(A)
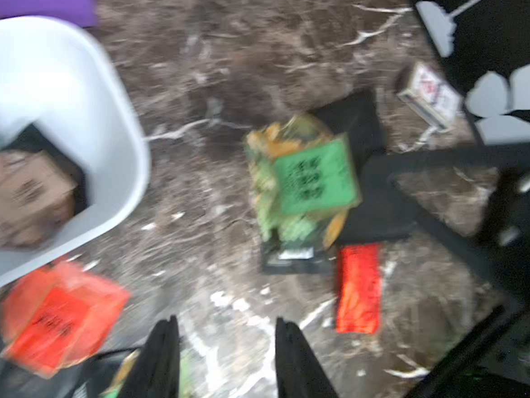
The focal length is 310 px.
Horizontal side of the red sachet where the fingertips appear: right
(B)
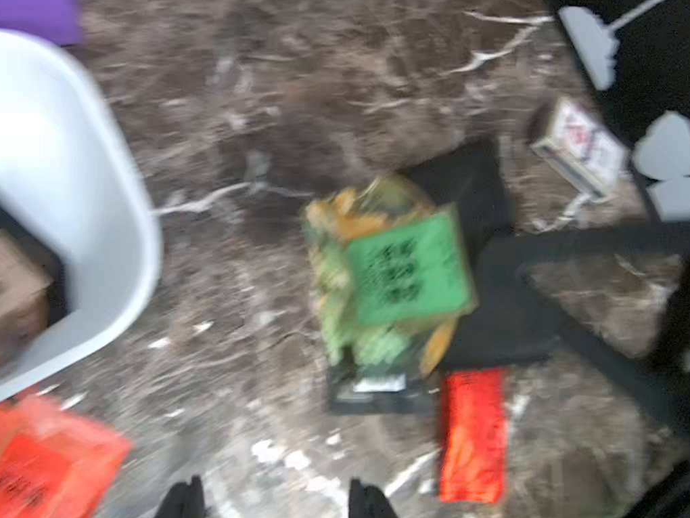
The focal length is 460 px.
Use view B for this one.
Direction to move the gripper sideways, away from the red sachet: right.
